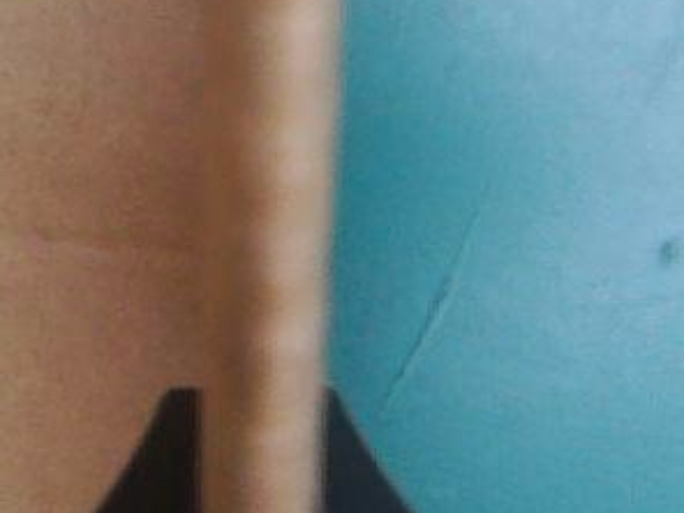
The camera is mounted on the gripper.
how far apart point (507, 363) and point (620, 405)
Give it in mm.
Point (507, 363) and point (620, 405) are 20 mm apart.
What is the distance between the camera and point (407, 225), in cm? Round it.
The z-distance from the camera to point (407, 225) is 19 cm.
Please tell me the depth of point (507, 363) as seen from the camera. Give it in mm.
The estimated depth of point (507, 363) from the camera is 195 mm.
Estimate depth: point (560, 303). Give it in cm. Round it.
Point (560, 303) is at a depth of 19 cm.
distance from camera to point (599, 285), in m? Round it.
In camera coordinates, point (599, 285) has a depth of 0.19 m.
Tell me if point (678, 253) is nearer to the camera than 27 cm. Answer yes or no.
Yes.
